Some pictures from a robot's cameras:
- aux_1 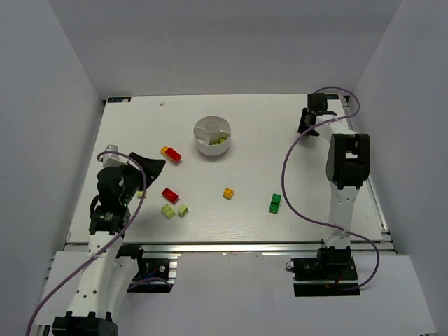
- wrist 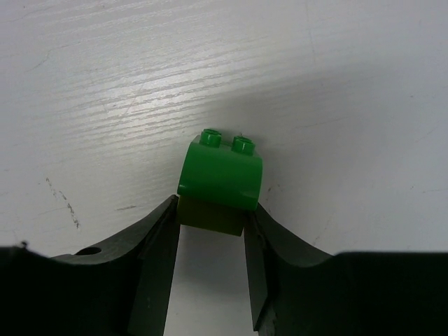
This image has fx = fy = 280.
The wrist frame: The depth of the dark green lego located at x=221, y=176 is 10.9 centimetres.
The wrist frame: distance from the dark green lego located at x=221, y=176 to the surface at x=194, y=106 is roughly 5.5 centimetres
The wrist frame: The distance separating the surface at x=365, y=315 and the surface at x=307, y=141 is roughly 12.8 centimetres.
